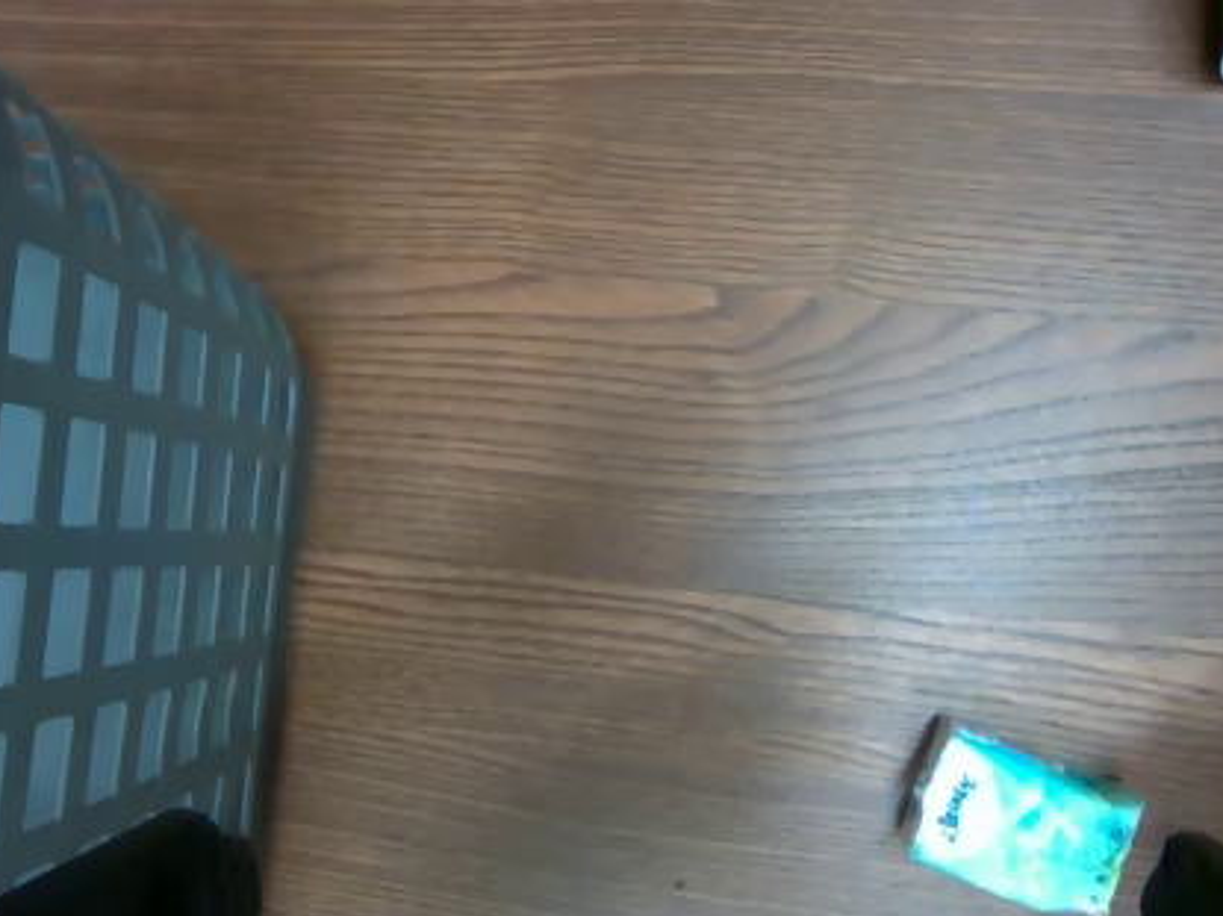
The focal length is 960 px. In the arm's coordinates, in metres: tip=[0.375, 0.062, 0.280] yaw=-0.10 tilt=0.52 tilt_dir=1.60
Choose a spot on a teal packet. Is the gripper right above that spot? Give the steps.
Teal packet: at (1024, 826)
Going straight down, the gripper lands at: (737, 659)
Error right in the image ~ 0.104 m
Error up in the image ~ -0.055 m
Image right, in the arm's axes = (cos(yaw), sin(yaw)) = (cos(-0.10), sin(-0.10)) = (0.995, -0.100)
Image up, in the arm's axes = (-sin(yaw), cos(yaw)) = (0.100, 0.995)
Move = error right * image right + error up * image up = 0.104 * (0.995, -0.100) + (-0.055) * (0.100, 0.995) = (0.098, -0.065) m
Target = tip + move = (0.375, 0.062) + (0.098, -0.065) = (0.473, -0.003) m
Distance to move = sqrt(0.098**2 + (-0.065)**2) = 0.118 m
Lined up (within 0.02 m)? 0.118 >= 0.02, so no
